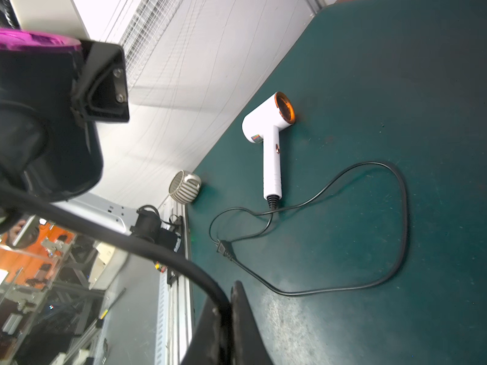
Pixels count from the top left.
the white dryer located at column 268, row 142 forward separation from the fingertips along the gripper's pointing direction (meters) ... 0.38
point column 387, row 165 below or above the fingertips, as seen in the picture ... above
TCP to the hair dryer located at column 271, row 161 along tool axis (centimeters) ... 34
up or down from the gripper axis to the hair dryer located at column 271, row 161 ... down
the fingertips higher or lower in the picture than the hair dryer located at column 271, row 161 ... lower
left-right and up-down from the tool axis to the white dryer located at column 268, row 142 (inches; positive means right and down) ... (4, 2)
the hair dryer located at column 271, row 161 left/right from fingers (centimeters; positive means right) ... 10
